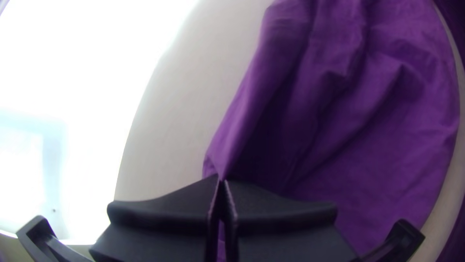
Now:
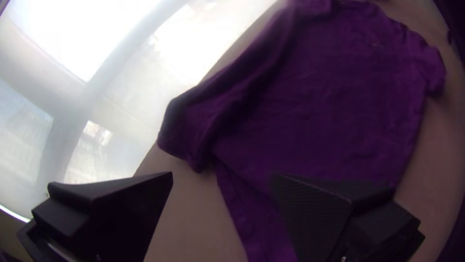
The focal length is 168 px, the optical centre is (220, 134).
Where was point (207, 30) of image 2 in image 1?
[161, 5]
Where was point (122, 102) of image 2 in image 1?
[94, 101]
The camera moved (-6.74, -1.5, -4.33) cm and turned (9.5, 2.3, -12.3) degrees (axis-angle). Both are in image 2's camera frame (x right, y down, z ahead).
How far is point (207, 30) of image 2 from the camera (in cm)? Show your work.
In image 1: (161, 5)
Lens distortion: too large to triangulate
Depth ≈ 44.6 cm
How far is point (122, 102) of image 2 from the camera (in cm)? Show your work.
In image 1: (94, 101)
Lens distortion: too large to triangulate
Depth ≈ 40.0 cm
